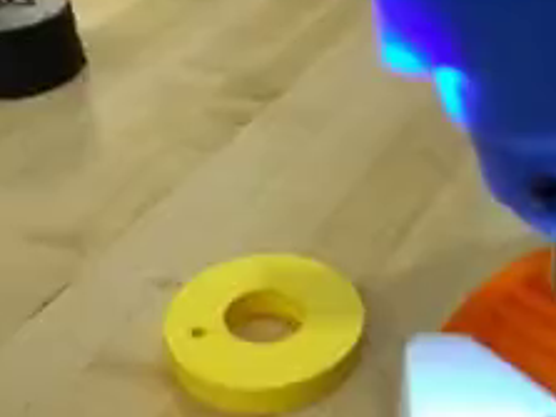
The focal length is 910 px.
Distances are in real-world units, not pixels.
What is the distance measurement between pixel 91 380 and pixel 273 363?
83 mm

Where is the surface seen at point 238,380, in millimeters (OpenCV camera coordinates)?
(-16, 71, 377)

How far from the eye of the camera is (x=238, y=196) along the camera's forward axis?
1.694 ft

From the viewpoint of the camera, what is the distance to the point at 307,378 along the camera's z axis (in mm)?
377

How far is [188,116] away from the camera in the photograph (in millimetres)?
596

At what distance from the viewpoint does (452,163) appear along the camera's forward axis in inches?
20.94

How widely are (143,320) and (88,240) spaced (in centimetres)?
7.6

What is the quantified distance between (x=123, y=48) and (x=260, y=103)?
0.457ft

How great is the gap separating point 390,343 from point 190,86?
287 mm

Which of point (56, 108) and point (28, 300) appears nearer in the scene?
point (28, 300)

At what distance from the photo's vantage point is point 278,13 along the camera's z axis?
28.62 inches

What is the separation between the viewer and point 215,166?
0.55 meters

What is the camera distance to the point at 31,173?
0.55 meters

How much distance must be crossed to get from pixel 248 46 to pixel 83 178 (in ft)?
0.63

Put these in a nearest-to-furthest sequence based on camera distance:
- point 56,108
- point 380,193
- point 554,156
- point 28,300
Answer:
point 554,156, point 28,300, point 380,193, point 56,108

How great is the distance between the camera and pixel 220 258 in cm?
47.2

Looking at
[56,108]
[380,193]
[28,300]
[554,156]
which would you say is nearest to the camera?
[554,156]

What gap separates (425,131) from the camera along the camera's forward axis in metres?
0.56

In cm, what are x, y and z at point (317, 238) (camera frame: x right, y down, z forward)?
(2.2, 1.6, 48.0)

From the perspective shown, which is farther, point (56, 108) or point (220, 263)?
point (56, 108)

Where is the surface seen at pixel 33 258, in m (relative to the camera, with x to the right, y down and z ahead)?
(-0.125, 0.026, 0.483)

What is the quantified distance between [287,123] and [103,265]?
16.7cm
